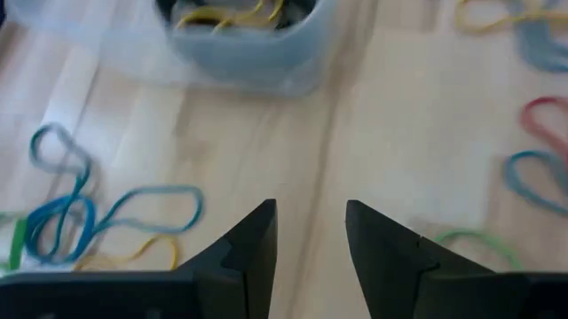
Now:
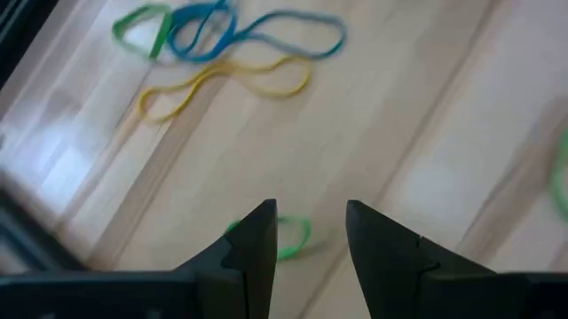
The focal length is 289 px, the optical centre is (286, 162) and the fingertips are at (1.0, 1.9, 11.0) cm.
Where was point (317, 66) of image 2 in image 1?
[182, 238]
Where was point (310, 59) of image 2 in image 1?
[174, 235]
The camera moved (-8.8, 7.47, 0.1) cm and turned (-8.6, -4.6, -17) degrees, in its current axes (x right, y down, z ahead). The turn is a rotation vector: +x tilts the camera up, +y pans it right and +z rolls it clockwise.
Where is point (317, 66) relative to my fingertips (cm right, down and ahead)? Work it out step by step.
Same point in image 1: (182, 238)
Lens distortion: small
With the camera's turn undone = (182, 238) rotated by (8.6, 4.6, 17) degrees = (199, 164)
Shift in x = 199 - 317 = -118 px
Pixels from centre = 199 - 286 = -87 px
Depth = (focal length · move right - pixels from centre · move ahead) / shift = (289 · (-8.8) - (-87) · 0.1) / (-118) = (-2543.2 - (-8.7)) / (-118) = -2534.5 / (-118) = 21.5 cm
Right of the camera = (x - centre x) · depth / focal length = (317 - 286) · 21.5 / 289 = 2.3 cm
Down from the camera = (y - centre y) · depth / focal length = (66 - 162) · 21.5 / 289 = -7.1 cm
From the fingertips = (right, down, depth) - fingertips = (2.3, -7.1, 21.5) - (1.0, 1.9, 11.0) = (1.3, -9.0, 10.5) cm
If I closed now, would that point be between the fingertips? no
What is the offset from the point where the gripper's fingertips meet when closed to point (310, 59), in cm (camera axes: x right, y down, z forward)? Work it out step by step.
Same point in image 1: (174, 235)
Lens distortion: small
With the camera's turn undone = (174, 235) rotated by (8.6, 4.6, 17) degrees = (192, 159)
Shift in x = 192 - 310 = -118 px
Pixels from centre = 192 - 286 = -94 px
Depth = (focal length · move right - pixels from centre · move ahead) / shift = (289 · (-8.8) - (-94) · 0.1) / (-118) = (-2543.2 - (-9.4)) / (-118) = -2533.8 / (-118) = 21.5 cm
Right of the camera = (x - centre x) · depth / focal length = (310 - 286) · 21.5 / 289 = 1.8 cm
Down from the camera = (y - centre y) · depth / focal length = (59 - 162) · 21.5 / 289 = -7.7 cm
From the fingertips = (right, down, depth) - fingertips = (1.8, -7.7, 21.5) - (1.0, 1.9, 11.0) = (0.8, -9.6, 10.5) cm
If I closed now, would that point be between the fingertips? no
